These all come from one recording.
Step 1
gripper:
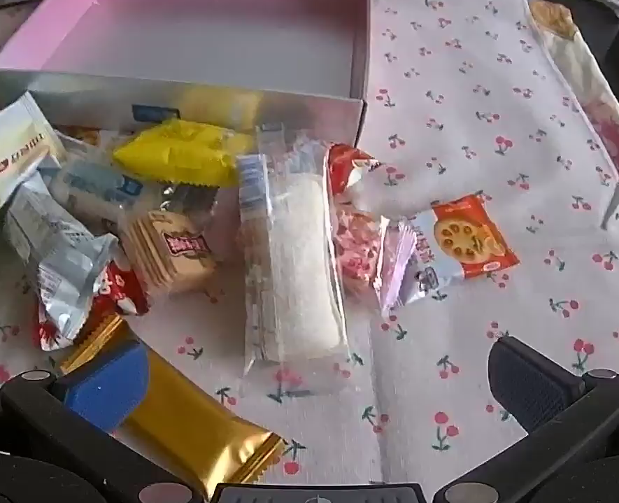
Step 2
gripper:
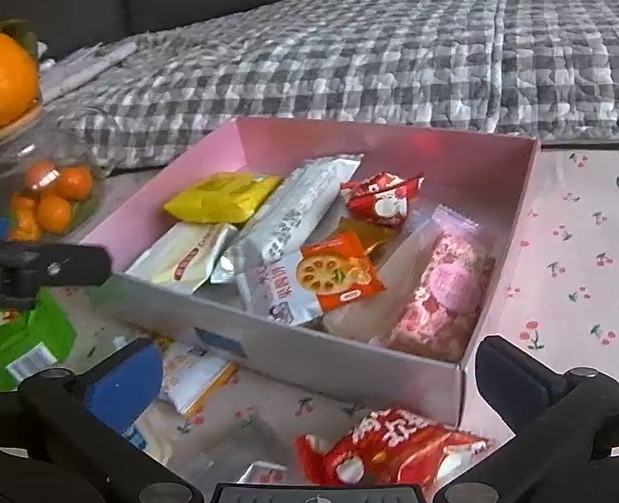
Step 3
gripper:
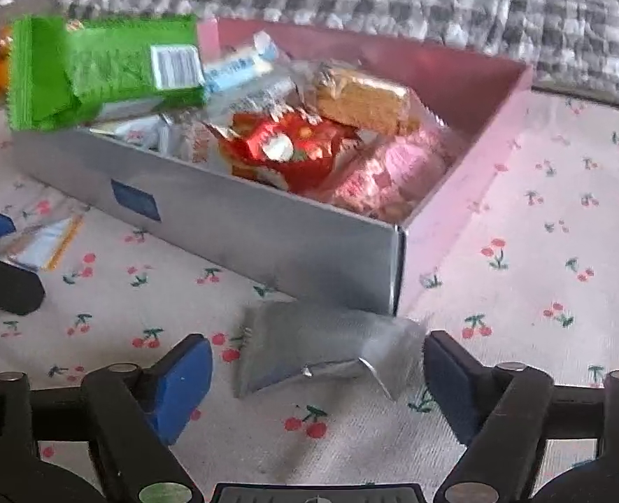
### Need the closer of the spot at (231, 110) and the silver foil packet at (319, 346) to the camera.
silver foil packet at (319, 346)

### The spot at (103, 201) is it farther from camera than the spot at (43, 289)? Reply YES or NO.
YES

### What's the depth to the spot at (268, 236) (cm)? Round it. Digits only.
19

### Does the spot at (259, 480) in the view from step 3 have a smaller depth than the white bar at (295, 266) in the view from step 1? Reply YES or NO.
YES

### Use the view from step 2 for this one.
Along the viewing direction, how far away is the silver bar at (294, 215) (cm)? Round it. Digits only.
33

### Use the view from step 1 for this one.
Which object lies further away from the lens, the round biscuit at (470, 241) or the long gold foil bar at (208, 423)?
round biscuit

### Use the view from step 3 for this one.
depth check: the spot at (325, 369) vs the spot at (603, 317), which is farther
spot at (603, 317)

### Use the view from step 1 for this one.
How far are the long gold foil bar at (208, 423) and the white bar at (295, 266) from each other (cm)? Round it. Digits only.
8

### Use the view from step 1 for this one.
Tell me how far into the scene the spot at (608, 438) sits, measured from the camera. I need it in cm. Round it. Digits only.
7

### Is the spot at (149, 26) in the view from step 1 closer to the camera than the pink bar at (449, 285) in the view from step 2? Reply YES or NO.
NO

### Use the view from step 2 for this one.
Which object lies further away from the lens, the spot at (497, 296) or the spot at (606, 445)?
spot at (497, 296)

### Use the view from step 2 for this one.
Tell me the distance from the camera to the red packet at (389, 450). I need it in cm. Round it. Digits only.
18

